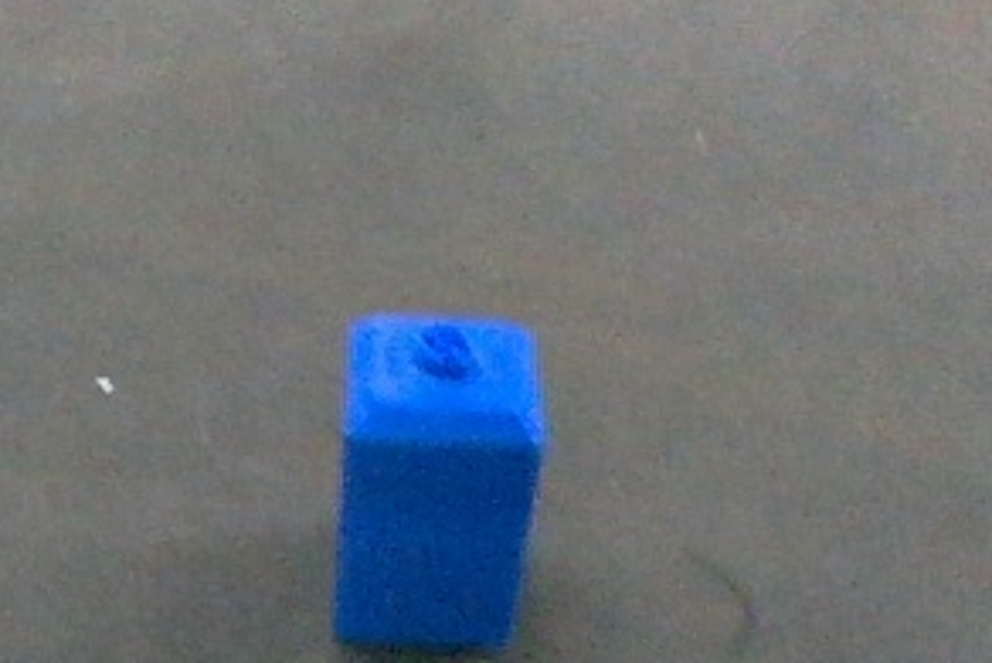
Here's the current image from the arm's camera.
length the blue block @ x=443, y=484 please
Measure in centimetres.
8.2

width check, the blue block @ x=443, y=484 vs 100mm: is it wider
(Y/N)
N

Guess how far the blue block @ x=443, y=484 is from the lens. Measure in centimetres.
30.8

